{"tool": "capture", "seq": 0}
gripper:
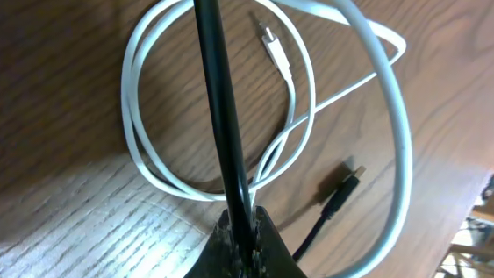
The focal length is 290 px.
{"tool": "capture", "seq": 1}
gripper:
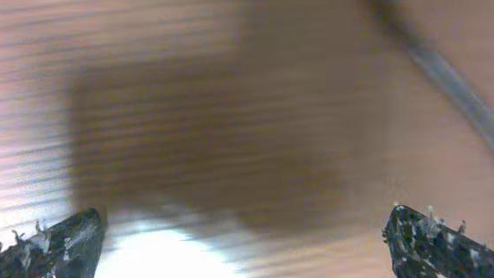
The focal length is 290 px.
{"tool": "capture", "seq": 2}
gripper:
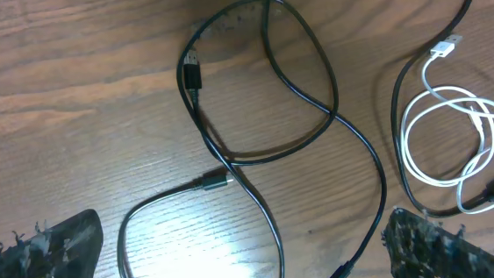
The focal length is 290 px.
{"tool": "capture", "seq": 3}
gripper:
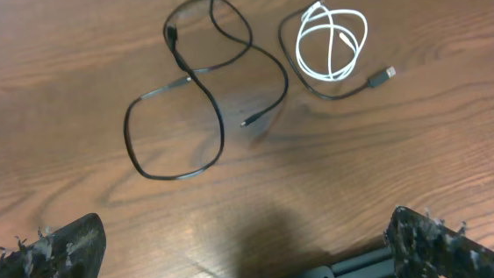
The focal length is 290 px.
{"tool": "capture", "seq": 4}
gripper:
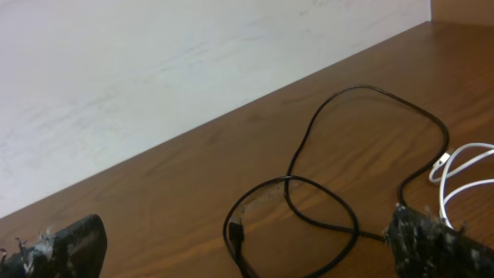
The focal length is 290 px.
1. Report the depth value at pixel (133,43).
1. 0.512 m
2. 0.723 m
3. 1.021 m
1.
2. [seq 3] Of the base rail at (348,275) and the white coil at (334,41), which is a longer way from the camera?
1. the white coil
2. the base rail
1.
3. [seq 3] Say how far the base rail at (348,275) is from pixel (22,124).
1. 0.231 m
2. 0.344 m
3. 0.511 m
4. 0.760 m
3.
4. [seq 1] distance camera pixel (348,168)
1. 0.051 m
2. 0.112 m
2.
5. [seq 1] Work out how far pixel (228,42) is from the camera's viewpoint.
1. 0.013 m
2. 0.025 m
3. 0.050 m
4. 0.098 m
4.
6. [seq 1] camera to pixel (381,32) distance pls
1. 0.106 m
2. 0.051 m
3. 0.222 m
1.
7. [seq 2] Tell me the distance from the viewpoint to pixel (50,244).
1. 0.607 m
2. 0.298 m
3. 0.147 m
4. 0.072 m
4.
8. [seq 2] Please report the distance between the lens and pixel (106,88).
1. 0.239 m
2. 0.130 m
1.
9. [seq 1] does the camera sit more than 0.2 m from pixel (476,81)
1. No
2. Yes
1.
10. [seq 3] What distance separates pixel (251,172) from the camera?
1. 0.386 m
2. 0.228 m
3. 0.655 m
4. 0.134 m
1.
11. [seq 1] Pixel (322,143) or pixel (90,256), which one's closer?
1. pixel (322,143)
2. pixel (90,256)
2.
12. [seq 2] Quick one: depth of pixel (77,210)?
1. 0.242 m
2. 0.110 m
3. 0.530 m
1.
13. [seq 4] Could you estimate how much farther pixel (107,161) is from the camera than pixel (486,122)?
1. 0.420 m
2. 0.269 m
2.
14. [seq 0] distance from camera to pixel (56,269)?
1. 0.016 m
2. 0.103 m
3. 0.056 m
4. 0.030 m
2.
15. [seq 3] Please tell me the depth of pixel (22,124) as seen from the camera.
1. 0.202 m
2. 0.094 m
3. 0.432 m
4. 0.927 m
3.
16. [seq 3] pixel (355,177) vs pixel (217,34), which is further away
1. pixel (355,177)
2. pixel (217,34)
2.
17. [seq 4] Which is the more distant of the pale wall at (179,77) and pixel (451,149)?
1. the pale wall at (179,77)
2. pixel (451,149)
1.
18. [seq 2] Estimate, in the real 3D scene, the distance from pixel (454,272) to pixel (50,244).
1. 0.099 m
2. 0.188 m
1.
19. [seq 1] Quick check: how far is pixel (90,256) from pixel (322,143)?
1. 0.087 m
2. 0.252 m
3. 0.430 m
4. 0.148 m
1.
